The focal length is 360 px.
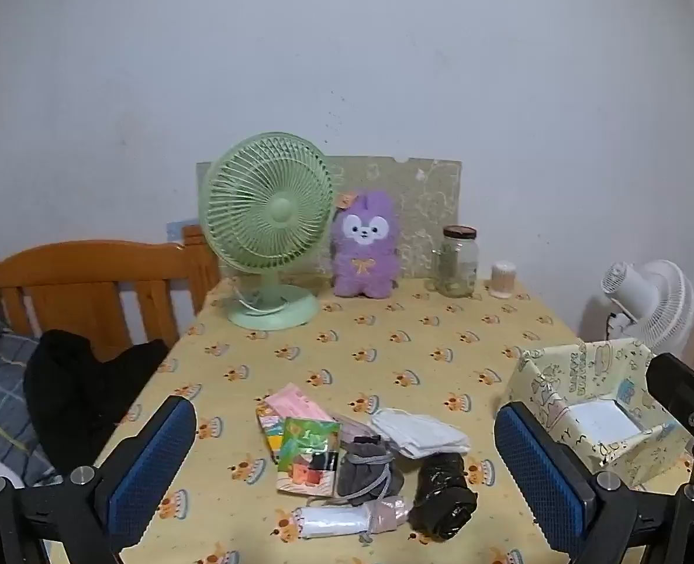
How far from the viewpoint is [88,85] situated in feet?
2.141

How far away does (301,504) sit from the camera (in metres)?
0.277

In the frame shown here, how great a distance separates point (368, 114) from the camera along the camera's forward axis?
28.61 inches

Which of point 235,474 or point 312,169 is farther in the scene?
point 312,169

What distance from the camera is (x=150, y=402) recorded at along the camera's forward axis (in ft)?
1.354

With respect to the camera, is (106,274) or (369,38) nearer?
(369,38)

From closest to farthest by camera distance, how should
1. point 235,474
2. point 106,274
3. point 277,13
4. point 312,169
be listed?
point 235,474 < point 312,169 < point 277,13 < point 106,274

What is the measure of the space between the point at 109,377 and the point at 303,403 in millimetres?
731

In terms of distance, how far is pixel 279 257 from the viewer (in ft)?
1.784

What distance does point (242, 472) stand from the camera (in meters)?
0.313

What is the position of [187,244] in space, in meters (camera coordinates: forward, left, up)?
(0.778, 0.370, 0.090)

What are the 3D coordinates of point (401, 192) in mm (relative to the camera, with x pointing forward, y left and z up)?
(782, -121, 199)

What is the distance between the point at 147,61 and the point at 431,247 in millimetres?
834

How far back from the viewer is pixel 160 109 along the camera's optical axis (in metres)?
0.696

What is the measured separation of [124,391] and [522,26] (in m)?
1.376

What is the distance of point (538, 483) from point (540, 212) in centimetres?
87.2

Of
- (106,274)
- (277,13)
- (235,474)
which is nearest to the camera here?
(235,474)

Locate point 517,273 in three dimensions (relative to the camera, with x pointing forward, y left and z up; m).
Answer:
(0.841, -0.431, 0.024)

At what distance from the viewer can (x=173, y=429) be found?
0.290 ft

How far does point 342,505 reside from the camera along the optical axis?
0.270 metres

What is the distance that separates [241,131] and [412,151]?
381 millimetres

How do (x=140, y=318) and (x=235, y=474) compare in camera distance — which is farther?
(x=140, y=318)

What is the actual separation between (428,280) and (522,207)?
0.297m
